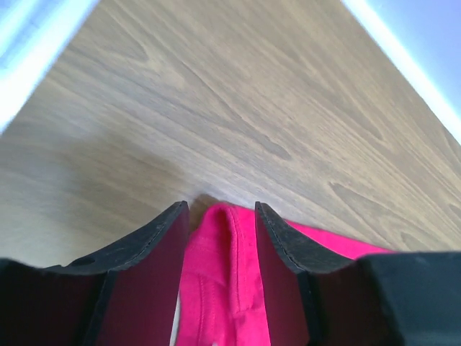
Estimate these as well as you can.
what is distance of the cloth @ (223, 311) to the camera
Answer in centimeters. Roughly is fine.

22 centimetres

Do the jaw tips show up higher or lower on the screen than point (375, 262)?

higher

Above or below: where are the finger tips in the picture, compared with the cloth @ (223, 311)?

above

